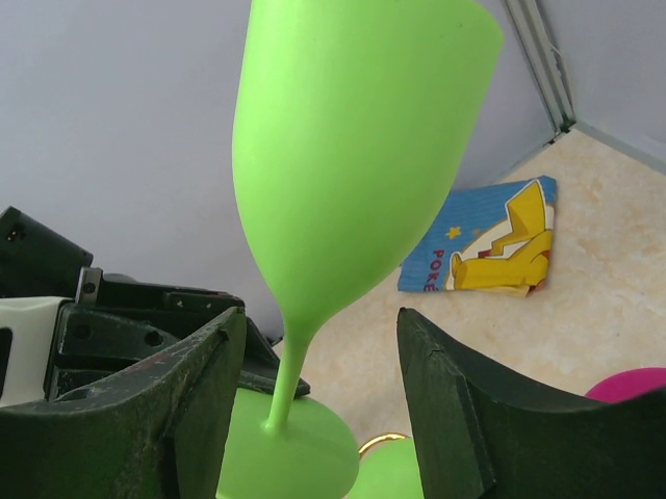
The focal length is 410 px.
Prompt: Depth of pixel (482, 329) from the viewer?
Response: 571 mm

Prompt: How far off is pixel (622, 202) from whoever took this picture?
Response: 548 mm

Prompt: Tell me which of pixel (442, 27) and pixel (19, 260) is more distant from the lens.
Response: Pixel (19, 260)

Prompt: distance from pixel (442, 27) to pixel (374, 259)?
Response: 66 mm

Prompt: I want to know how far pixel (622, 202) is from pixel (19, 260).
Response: 662 mm

